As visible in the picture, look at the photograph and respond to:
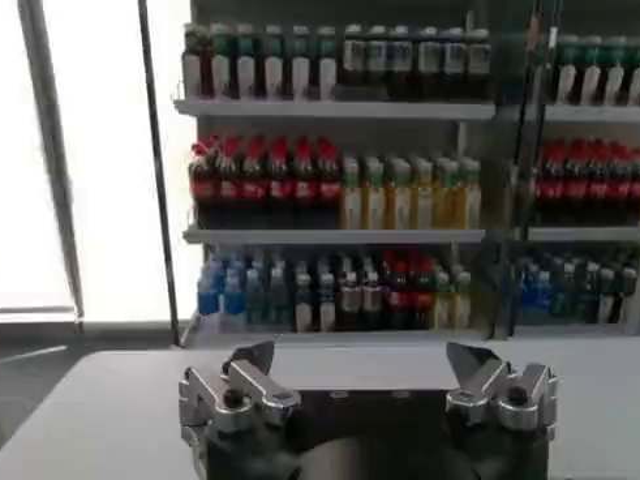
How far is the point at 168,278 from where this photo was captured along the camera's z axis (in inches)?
46.62

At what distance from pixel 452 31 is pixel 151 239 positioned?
1466 millimetres

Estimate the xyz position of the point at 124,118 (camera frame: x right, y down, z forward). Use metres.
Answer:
(-0.800, -0.499, 1.794)

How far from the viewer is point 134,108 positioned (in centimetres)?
178.4

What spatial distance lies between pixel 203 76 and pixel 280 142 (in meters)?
0.299

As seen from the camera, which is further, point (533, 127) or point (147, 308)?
point (147, 308)

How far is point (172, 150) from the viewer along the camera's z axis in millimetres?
1816

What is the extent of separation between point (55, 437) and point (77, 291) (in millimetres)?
1781

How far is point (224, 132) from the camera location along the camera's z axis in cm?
150.5

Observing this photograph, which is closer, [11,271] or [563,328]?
[563,328]

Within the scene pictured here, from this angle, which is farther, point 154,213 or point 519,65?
point 154,213

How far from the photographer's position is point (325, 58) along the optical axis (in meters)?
1.175

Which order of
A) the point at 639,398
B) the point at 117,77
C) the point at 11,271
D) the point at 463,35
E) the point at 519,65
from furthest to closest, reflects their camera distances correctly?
the point at 11,271 → the point at 117,77 → the point at 463,35 → the point at 519,65 → the point at 639,398

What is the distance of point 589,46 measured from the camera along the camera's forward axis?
1200 millimetres

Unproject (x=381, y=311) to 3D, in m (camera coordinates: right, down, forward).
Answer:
(0.193, 0.223, 1.344)

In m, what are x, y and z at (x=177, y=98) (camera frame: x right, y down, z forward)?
(-0.390, -0.389, 1.201)

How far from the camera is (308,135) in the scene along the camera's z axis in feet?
4.949

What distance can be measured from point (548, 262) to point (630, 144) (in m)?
0.625

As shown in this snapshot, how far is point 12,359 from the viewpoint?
6.432 feet

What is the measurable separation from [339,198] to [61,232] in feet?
4.304

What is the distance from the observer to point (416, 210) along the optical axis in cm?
127.2

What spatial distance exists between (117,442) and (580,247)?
159.2 cm

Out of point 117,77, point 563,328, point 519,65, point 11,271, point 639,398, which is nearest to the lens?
point 639,398
